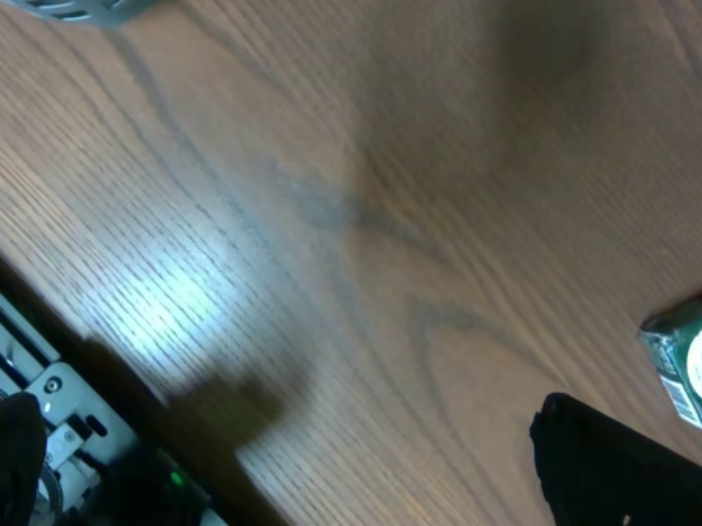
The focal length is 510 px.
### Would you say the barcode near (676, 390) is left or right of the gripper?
Right.

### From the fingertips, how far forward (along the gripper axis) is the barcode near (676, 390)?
159 mm.

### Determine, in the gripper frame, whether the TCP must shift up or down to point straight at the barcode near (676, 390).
Down.

